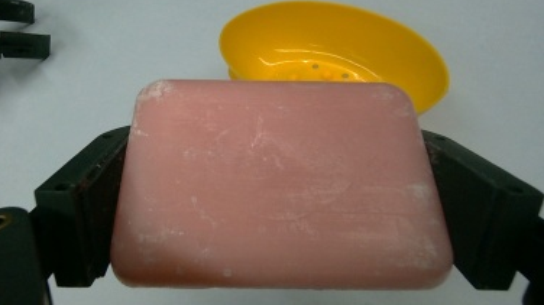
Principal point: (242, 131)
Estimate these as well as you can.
### xyz of the pink soap bar relative to the camera, in cm, axes x right, y down, z forward.
(0.8, 1.5, 7.1)

